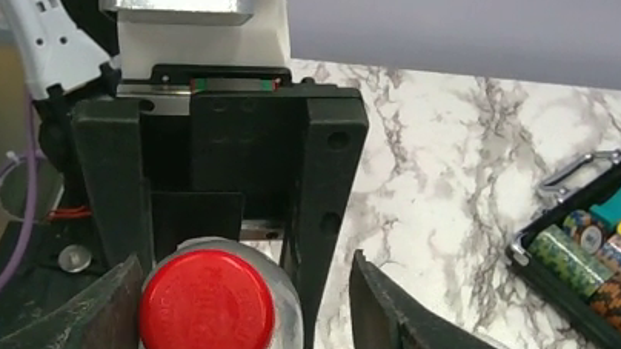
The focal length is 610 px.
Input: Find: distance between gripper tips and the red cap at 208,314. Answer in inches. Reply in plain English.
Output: The red cap at 208,314 sits 0.7 inches from the gripper's fingertips.
